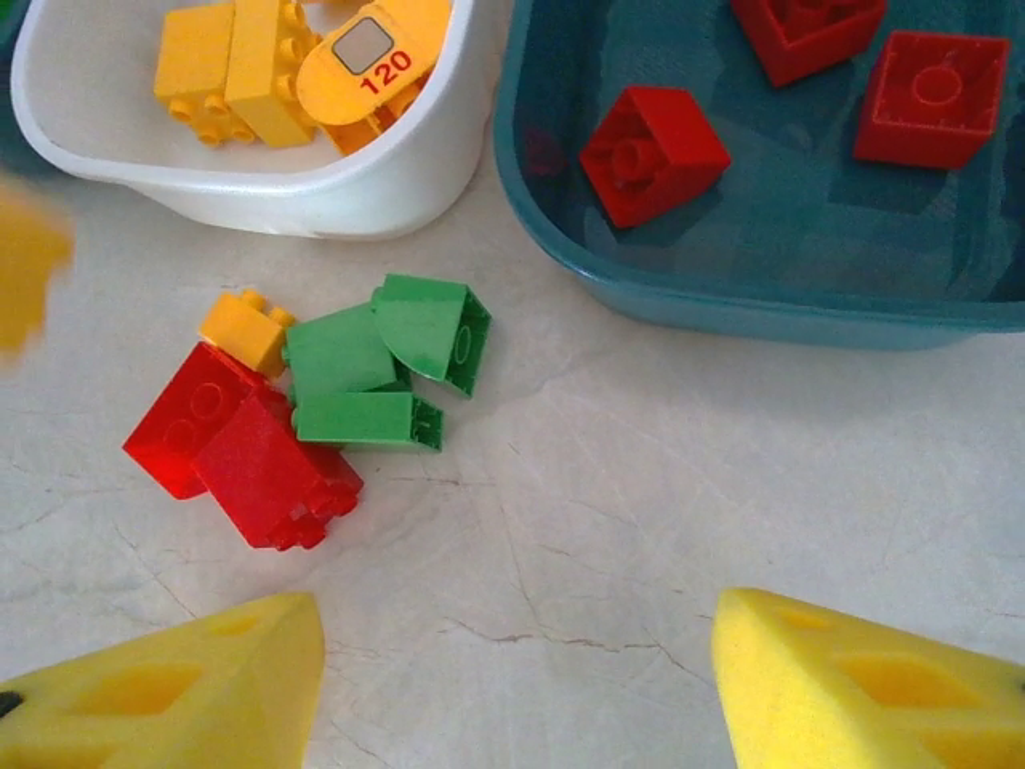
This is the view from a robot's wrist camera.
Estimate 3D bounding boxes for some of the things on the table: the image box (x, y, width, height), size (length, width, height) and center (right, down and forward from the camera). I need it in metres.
green toy block: [372, 274, 120, 123]; [0.031, 0.031, 0.032]; [-0.028, -0.016, 0.213] m
green toy block: [293, 391, 151, 61]; [0.043, 0.017, 0.031]; [-0.045, 0.014, 0.210] m

